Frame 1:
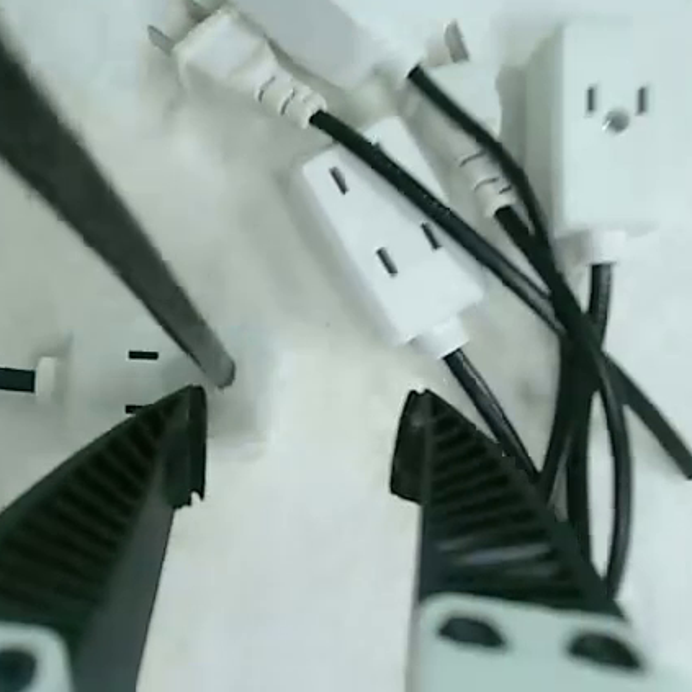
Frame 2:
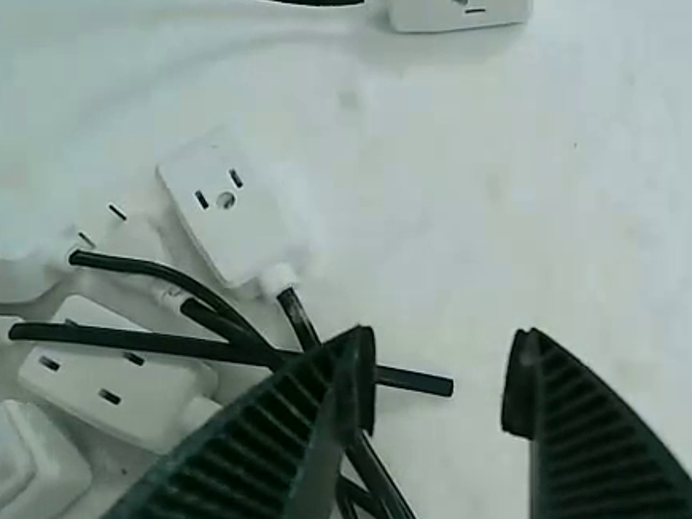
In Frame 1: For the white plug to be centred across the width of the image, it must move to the left.
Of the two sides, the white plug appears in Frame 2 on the left.
